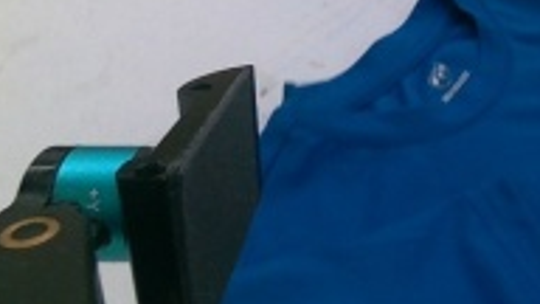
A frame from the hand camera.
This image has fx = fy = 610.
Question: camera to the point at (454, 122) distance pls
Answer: About 258 millimeters from the camera.

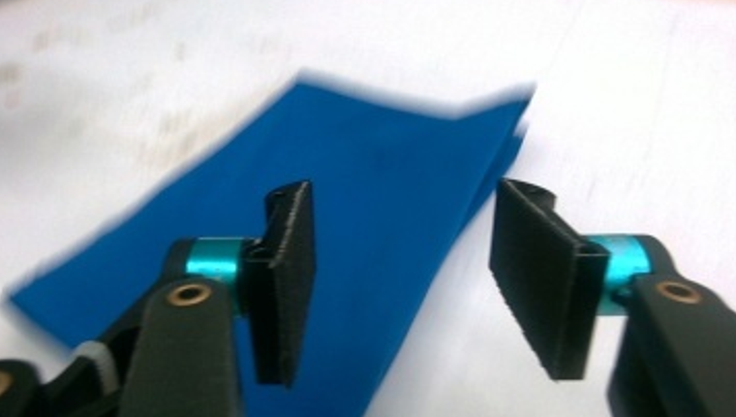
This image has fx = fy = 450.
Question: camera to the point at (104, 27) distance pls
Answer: About 502 millimeters from the camera.

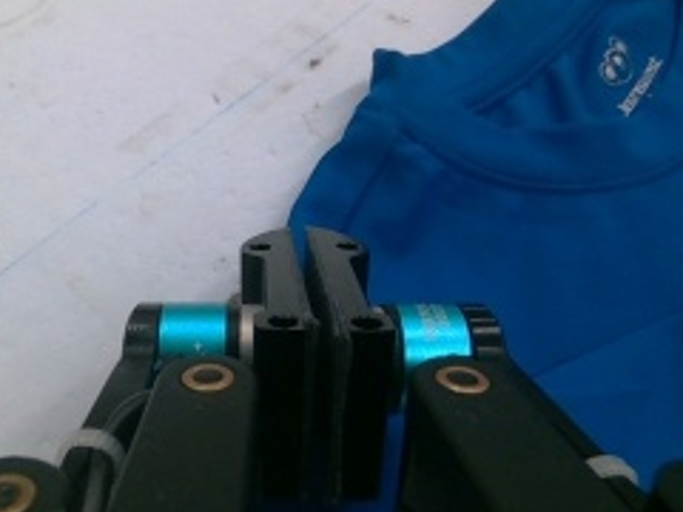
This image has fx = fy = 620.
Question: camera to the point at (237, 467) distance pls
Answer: About 59 millimeters from the camera.

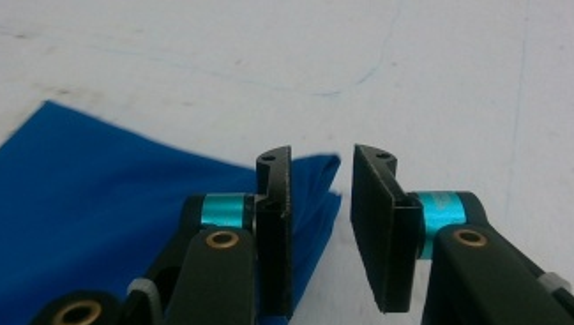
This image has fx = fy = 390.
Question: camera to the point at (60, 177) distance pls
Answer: About 178 millimeters from the camera.

